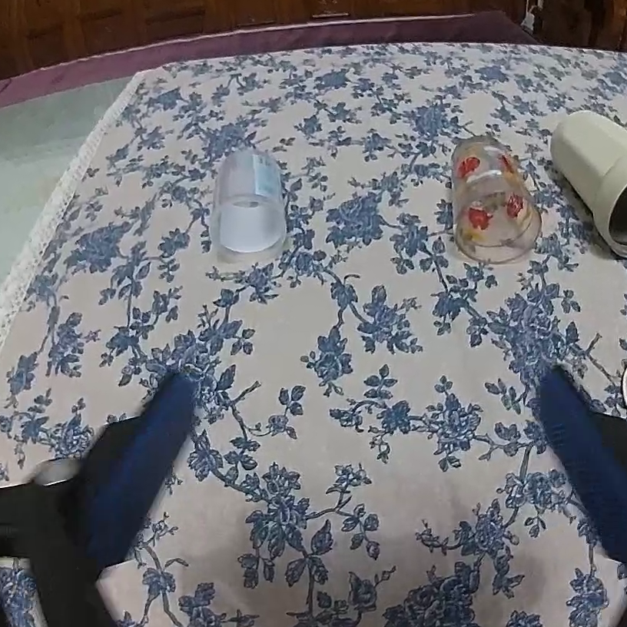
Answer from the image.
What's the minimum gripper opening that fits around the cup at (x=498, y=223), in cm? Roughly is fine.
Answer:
approx. 6 cm
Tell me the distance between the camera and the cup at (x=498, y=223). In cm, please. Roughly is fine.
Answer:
approx. 36 cm
